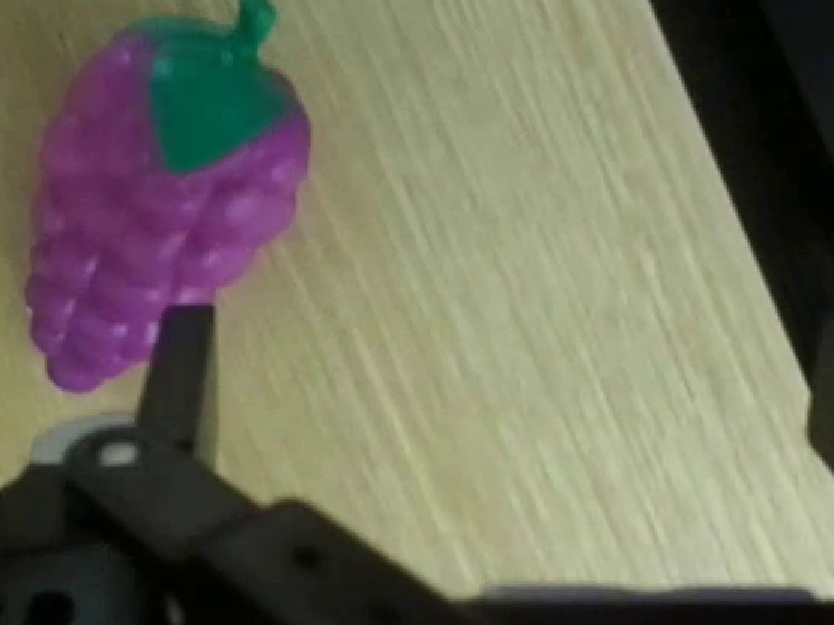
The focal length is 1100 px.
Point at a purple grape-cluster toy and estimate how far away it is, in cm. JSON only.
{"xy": [173, 160], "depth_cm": 18.9}
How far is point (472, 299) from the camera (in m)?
0.227
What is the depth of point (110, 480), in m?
0.110
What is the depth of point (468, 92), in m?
0.226
